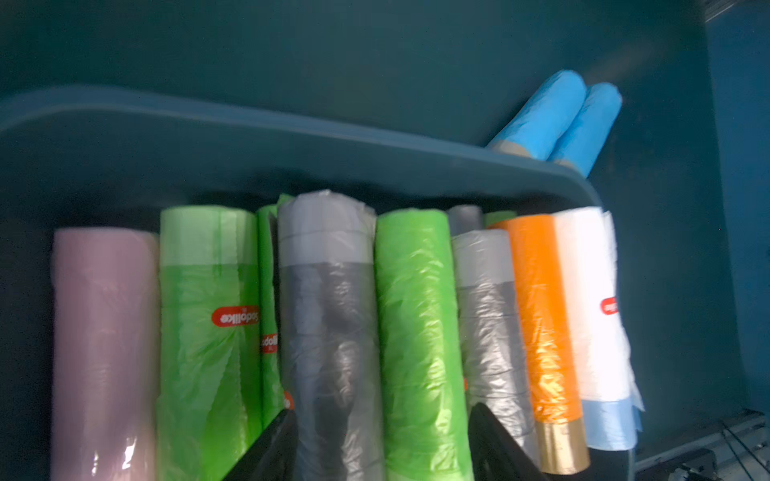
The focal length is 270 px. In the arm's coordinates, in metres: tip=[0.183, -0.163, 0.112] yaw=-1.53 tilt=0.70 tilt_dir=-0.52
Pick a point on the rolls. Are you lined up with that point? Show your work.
Rolls: pixel (416, 316)
Spot straight below the gripper: (358, 388)
Error right in the picture ≈ 0.027 m
Error up in the picture ≈ 0.027 m
Picture right, in the arm's axes = (cos(yaw), sin(yaw)) = (cos(-1.53), sin(-1.53)) = (0.041, -0.999)
Picture up, in the arm's axes = (-sin(yaw), cos(yaw)) = (0.999, 0.041)
Move = error right * picture right + error up * picture up = 0.027 * (0.041, -0.999) + 0.027 * (0.999, 0.041) = (0.028, -0.026) m
Target = tip + move = (0.183, -0.163) + (0.028, -0.026) = (0.211, -0.189) m
Length of the move = sqrt(0.028^2 + (-0.026)^2) = 0.038 m
Lined up (within 0.02 m)? 0.038 >= 0.02, so no
